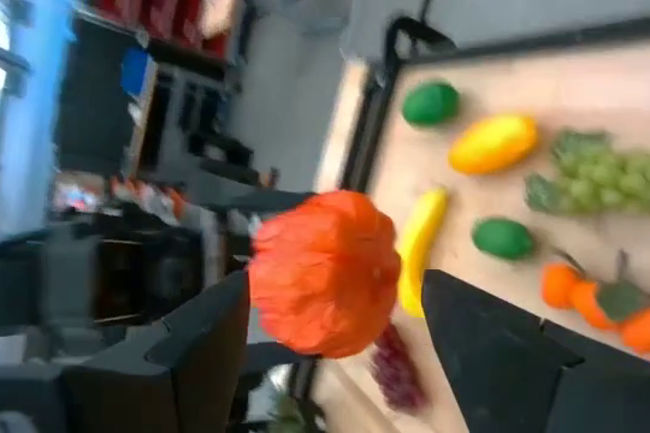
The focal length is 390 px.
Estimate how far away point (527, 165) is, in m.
0.45
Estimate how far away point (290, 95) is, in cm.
310.7
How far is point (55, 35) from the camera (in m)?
3.95
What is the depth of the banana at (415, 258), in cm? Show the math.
Real size: about 17.2 cm
Opposite edges: (404, 309), (430, 191)
Apparent size = sqrt((430 - 404)^2 + (309 - 191)^2) = 121 px
Distance = focal length * real size / apparent size = 390 * 17.2 / 121 = 55.4 cm
